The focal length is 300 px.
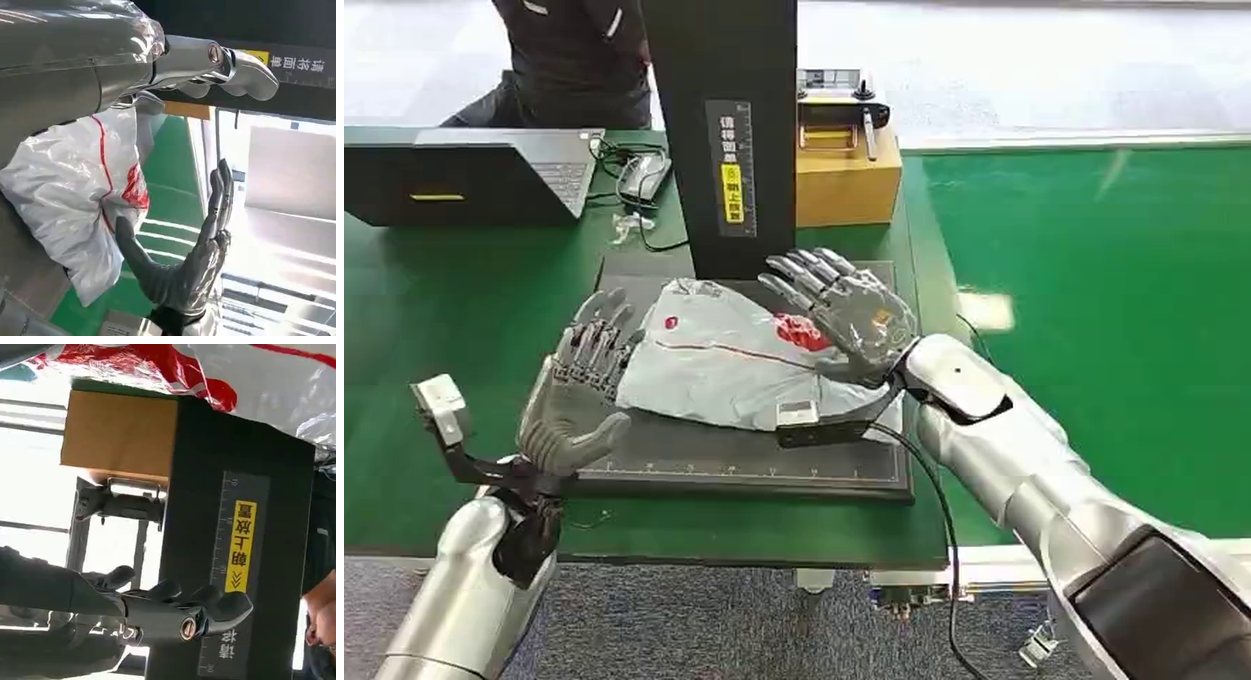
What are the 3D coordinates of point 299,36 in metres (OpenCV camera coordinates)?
(0.141, -0.141, 0.307)

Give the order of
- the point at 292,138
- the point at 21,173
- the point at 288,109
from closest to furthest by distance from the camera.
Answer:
the point at 21,173 → the point at 288,109 → the point at 292,138

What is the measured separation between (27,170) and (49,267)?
16.6 centimetres

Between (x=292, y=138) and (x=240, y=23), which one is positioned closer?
(x=240, y=23)

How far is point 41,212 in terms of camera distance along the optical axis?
0.298m

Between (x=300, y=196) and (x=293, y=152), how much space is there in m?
0.544

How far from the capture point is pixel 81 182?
295 millimetres

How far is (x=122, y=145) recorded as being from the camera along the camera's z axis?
31.2 cm

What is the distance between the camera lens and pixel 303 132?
249.2 cm

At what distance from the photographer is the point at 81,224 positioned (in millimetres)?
335

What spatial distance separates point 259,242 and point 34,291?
3158 mm

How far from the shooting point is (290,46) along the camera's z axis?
31.7 cm

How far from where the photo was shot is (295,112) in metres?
0.369

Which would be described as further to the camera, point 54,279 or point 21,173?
point 54,279

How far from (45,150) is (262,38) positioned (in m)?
0.252

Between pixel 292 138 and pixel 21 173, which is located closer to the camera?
pixel 21 173

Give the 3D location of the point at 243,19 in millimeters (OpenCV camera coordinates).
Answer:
(82, -162, 320)

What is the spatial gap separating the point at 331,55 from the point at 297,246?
314.9 cm

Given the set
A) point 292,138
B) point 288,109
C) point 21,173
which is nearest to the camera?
point 21,173

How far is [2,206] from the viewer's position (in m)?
0.302

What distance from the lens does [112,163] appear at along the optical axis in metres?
0.314

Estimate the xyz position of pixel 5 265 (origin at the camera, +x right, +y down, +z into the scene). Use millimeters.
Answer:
(-159, 96, 314)

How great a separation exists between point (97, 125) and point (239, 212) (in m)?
3.306
